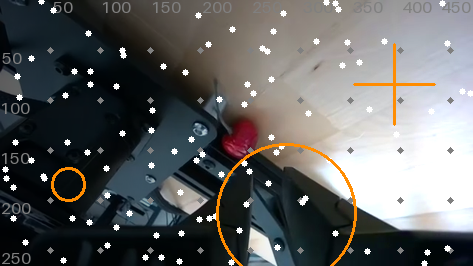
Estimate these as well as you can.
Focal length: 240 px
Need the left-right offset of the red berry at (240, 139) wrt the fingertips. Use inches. left 0.4
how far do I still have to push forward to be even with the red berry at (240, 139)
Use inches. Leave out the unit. 1.7
